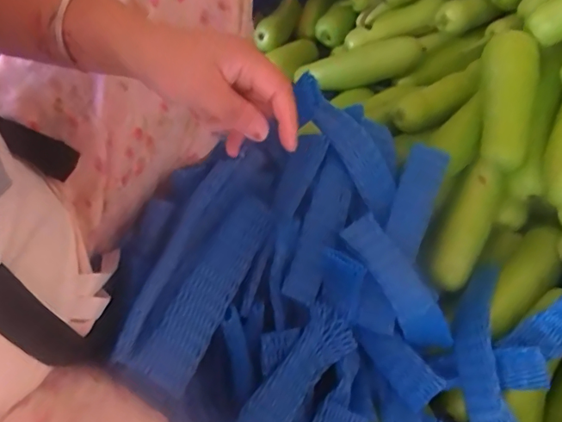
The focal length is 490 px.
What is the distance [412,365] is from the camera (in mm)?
559

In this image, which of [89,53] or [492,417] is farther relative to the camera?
[492,417]

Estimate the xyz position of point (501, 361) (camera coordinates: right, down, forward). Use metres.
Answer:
(0.254, 0.173, 0.559)

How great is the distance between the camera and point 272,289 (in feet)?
1.78

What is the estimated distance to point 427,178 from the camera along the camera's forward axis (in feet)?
2.04

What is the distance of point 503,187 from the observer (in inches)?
24.83

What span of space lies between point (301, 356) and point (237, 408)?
88mm

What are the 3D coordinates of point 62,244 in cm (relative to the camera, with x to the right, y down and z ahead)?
(-17.7, 2.7, 39.3)

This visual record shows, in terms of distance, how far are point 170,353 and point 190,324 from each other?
0.108 ft

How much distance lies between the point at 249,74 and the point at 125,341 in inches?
9.52

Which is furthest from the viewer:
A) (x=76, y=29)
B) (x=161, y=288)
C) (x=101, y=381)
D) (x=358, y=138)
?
(x=358, y=138)

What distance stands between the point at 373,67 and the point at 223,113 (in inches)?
22.93

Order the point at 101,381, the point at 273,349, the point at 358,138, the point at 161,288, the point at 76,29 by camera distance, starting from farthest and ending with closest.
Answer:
the point at 358,138, the point at 273,349, the point at 161,288, the point at 101,381, the point at 76,29

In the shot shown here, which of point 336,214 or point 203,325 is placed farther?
point 336,214

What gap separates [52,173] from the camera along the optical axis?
1.384ft

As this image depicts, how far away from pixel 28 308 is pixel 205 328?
16.5 cm

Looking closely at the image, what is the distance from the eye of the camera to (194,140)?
1.717ft

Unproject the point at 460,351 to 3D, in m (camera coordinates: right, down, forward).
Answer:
(0.216, 0.170, 0.585)

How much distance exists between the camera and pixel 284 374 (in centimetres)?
52.4

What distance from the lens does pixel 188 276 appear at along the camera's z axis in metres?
0.46

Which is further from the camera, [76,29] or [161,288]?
[161,288]

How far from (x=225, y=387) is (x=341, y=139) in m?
0.31

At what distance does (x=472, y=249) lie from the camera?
0.67 m
